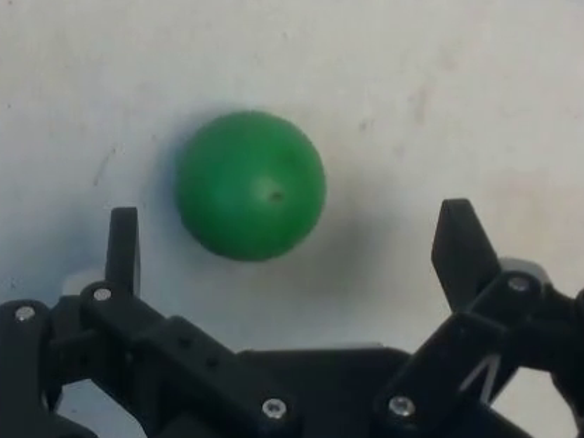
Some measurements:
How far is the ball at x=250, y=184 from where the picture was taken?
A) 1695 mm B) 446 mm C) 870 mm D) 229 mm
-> D
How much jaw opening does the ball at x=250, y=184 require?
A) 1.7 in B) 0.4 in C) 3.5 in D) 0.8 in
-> A
